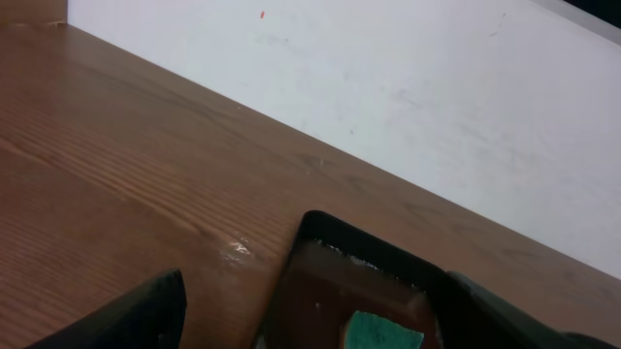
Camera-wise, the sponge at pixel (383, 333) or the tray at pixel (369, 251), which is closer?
sponge
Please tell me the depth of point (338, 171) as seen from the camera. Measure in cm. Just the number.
53.7
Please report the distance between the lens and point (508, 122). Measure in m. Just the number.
0.544
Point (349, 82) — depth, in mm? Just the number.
542
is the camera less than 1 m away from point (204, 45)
Yes.
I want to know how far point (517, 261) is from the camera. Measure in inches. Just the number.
21.3
